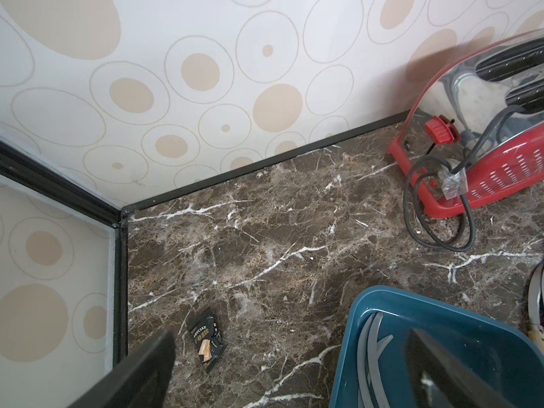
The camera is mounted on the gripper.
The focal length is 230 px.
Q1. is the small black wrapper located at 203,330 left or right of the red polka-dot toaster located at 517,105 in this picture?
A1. left

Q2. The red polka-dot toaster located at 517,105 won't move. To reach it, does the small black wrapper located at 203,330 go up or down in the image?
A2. up

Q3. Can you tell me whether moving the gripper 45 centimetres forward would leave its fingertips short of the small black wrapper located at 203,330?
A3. Nope

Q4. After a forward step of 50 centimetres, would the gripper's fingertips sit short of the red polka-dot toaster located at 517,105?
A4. Nope

